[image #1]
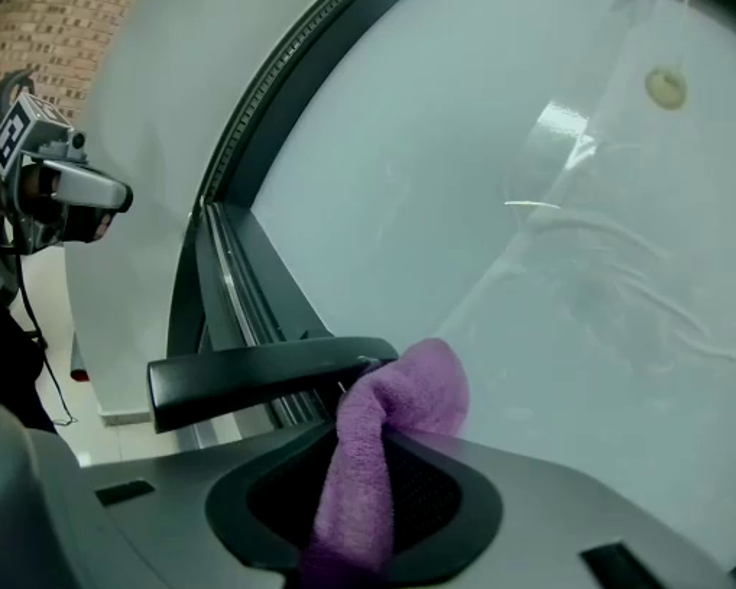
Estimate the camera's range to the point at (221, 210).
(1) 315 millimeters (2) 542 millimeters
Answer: (1)
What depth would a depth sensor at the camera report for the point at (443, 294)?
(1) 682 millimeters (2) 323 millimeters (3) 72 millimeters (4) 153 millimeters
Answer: (4)
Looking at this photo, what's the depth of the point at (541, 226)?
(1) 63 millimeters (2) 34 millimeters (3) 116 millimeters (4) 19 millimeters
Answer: (3)
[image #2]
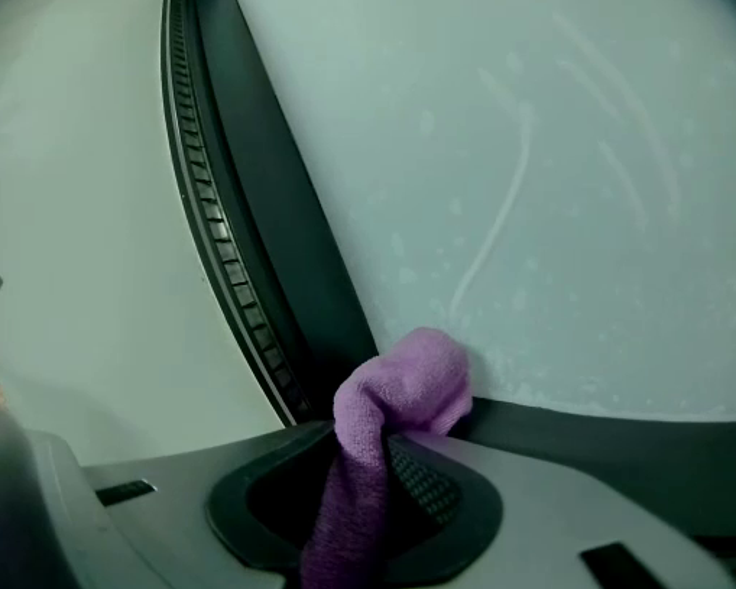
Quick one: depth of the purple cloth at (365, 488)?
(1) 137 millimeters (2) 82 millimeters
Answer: (2)
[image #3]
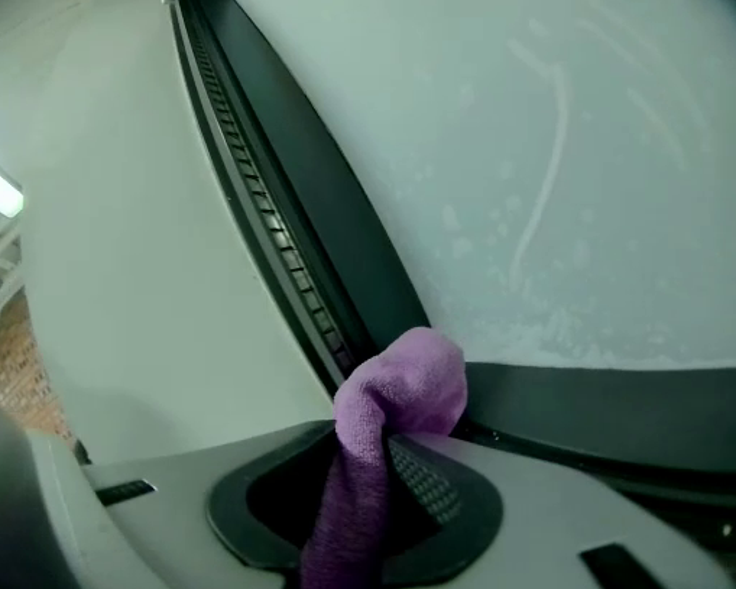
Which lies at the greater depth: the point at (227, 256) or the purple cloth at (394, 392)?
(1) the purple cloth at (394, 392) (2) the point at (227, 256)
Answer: (2)
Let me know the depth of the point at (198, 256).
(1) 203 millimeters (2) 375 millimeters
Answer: (1)
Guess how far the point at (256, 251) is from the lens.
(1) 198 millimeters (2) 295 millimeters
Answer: (1)
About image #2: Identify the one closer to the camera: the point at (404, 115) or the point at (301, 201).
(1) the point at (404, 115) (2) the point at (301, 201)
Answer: (1)
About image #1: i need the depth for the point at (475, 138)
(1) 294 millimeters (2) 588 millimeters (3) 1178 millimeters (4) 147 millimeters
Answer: (4)
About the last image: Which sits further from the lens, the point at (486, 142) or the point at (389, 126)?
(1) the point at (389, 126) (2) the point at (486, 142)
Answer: (1)
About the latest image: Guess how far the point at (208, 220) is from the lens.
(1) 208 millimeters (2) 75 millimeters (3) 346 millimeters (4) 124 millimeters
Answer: (1)
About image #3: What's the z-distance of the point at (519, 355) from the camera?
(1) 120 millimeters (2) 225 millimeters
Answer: (1)
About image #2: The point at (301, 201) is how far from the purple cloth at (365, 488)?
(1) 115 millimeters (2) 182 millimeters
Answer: (2)
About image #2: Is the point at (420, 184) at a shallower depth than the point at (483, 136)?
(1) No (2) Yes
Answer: (1)
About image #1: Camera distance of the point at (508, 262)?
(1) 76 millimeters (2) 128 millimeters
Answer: (2)
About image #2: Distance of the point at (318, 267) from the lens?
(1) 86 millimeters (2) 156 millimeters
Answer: (2)
